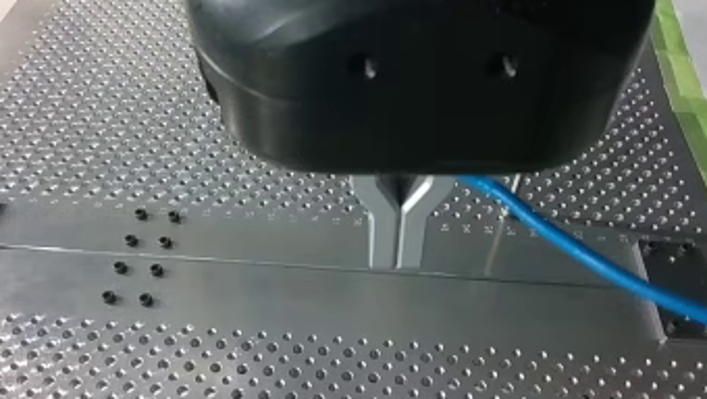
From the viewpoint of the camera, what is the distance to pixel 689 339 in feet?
1.63

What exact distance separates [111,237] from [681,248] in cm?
50.2

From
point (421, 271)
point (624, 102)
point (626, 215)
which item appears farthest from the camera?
point (624, 102)

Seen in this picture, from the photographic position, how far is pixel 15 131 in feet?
2.12

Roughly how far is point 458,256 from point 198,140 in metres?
0.29

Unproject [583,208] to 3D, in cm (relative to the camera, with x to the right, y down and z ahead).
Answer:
(21.5, 0.9, 59.5)

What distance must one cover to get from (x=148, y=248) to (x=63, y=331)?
0.10m

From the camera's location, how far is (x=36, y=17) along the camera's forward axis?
0.79 m

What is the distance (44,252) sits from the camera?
1.784 ft

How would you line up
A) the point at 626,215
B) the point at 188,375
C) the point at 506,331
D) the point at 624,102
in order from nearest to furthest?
the point at 188,375 → the point at 506,331 → the point at 626,215 → the point at 624,102

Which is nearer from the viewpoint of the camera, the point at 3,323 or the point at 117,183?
the point at 3,323

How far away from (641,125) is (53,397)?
2.002 ft

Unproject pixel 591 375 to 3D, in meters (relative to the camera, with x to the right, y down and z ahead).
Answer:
(0.181, 0.134, 0.479)

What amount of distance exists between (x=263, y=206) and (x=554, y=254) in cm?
26.6

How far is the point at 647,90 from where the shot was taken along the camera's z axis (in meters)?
0.72

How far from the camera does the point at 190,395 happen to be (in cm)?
45.9

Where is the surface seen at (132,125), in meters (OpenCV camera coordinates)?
(-0.229, -0.076, 0.657)

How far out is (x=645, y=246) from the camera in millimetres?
559

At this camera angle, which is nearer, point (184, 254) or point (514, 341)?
point (514, 341)

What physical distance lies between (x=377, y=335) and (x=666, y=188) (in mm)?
329

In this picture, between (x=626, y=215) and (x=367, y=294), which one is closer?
(x=367, y=294)

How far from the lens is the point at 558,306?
1.708 ft

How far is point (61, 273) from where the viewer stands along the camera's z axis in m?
0.53
